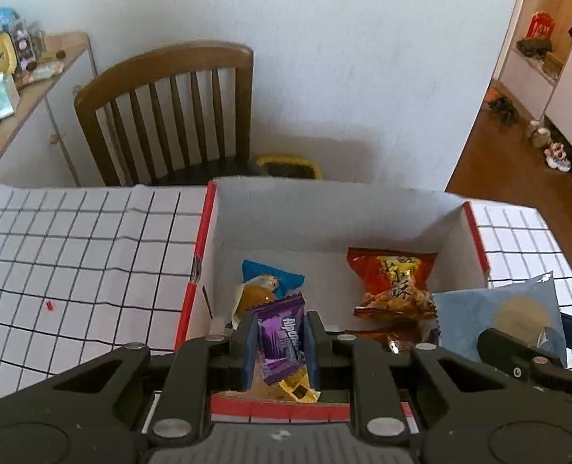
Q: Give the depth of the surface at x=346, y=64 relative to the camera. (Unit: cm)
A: I'd say 100.6 centimeters.
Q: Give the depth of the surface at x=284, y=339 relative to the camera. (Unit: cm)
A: I'd say 14.1 centimeters.
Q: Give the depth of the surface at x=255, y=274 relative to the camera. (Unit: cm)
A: I'd say 38.9 centimeters.
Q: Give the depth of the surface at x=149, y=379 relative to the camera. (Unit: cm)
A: I'd say 8.6 centimeters.
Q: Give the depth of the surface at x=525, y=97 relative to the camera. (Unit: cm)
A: I'd say 217.6 centimeters.
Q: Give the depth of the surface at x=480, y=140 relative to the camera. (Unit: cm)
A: I'd say 201.7 centimeters.
